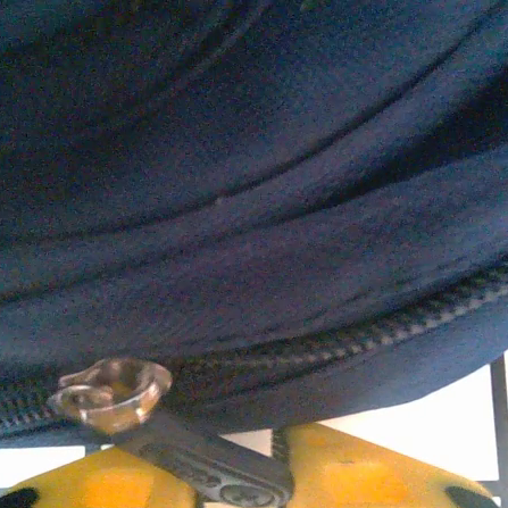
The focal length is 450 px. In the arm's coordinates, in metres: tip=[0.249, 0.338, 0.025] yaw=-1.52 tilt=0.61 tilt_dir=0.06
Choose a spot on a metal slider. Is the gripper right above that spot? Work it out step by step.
Metal slider: pixel (111, 392)
Going straight down, the gripper lands at: (240, 443)
Offset right in the picture ≈ -0.018 m
Offset up in the picture ≈ 0.014 m
Picture right, in the arm's axes = (cos(yaw), sin(yaw)) = (cos(-1.52), sin(-1.52)) = (0.051, -0.999)
Picture up, in the arm's axes = (-sin(yaw), cos(yaw)) = (0.999, 0.051)
Move = offset right × picture right + offset up × picture up = -0.018 × (0.051, -0.999) + 0.014 × (0.999, 0.051) = (0.013, 0.019) m
Goal = tip + move = (0.249, 0.338) + (0.013, 0.019) = (0.262, 0.357) m
Length of the move = √(0.013² + 0.019²) = 0.023 m
Lined up (within 0.02 m)? 0.023 ≥ 0.02, so no
